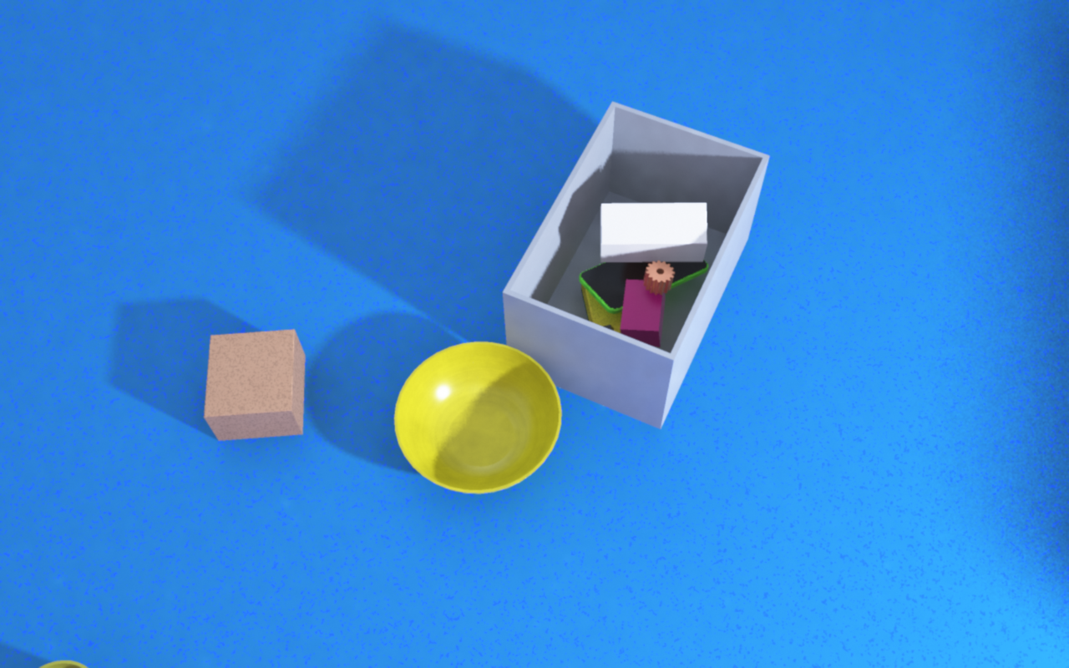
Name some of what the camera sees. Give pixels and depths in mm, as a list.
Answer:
- bowl (478, 417): 1310 mm
- gear (658, 277): 1254 mm

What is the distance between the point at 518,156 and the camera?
1.511 metres

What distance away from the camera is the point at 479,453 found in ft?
4.221

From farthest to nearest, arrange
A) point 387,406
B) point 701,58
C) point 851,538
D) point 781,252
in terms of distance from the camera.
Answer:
1. point 701,58
2. point 781,252
3. point 387,406
4. point 851,538

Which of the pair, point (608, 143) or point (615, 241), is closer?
point (615, 241)

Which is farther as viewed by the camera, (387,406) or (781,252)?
(781,252)

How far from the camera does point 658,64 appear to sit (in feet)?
5.219

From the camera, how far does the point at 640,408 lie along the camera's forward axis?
50.50 inches

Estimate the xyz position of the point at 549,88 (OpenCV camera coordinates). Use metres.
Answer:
(0.021, -0.350, 1.572)

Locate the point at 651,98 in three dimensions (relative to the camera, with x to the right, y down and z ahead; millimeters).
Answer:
(166, -333, 1559)

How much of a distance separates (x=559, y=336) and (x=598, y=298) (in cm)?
11.4

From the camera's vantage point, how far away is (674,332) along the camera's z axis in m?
1.365

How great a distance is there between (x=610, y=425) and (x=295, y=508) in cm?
37.7

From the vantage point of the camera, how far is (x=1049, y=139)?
4.955 feet

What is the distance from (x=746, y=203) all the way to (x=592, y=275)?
20.6 cm

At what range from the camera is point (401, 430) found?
1250 mm

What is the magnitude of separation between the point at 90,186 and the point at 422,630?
0.772 meters

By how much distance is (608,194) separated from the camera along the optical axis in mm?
1473
